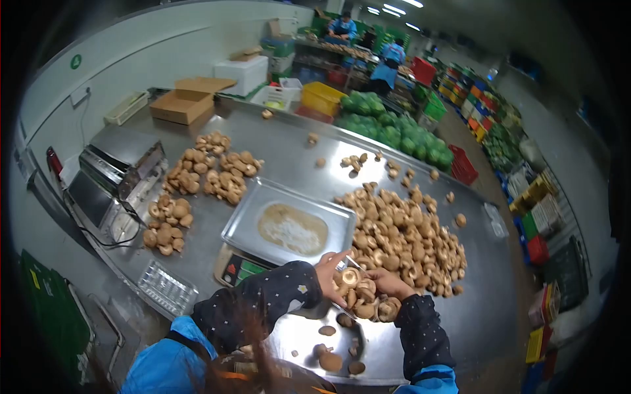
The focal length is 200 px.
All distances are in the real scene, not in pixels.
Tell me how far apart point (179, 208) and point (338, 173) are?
68.4cm

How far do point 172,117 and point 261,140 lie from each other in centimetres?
56.6

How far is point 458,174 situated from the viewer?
7.211ft

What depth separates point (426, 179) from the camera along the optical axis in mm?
1115

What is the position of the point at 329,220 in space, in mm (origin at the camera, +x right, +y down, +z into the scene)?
(38, 84, 606)

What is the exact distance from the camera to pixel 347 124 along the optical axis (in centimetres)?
213.5

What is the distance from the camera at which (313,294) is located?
31.2 centimetres

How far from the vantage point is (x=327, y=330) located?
18.64 inches

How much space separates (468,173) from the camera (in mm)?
2283

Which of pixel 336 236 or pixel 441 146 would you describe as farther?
pixel 441 146

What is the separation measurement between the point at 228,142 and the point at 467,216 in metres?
1.325

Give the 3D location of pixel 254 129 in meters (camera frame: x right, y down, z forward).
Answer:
(-0.350, -0.351, 1.041)

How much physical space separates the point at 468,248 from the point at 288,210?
2.959 ft

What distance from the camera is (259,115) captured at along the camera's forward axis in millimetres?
1077

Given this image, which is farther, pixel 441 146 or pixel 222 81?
pixel 441 146

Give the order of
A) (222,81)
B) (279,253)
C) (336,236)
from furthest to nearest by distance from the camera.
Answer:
(222,81) → (336,236) → (279,253)

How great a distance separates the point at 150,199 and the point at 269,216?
1.619 ft

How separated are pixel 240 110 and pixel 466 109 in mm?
8313

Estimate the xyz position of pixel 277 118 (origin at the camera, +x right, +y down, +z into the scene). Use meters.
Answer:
(-0.228, -0.424, 1.084)

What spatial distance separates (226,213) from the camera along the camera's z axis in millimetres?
652

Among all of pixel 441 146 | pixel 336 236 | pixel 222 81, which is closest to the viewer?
pixel 336 236

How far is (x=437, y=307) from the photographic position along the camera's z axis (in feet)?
1.845
